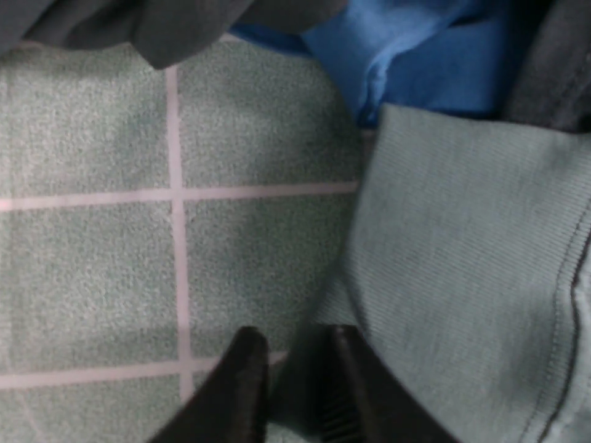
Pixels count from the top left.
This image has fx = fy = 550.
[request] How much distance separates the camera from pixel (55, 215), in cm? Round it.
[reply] Its depth is about 13 cm.
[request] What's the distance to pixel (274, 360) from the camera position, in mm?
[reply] Somewhere near 126 mm.
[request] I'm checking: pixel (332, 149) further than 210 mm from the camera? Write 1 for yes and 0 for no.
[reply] 0
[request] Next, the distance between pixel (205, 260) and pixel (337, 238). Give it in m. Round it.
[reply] I'd say 0.03 m.
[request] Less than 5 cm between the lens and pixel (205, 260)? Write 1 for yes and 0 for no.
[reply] 0
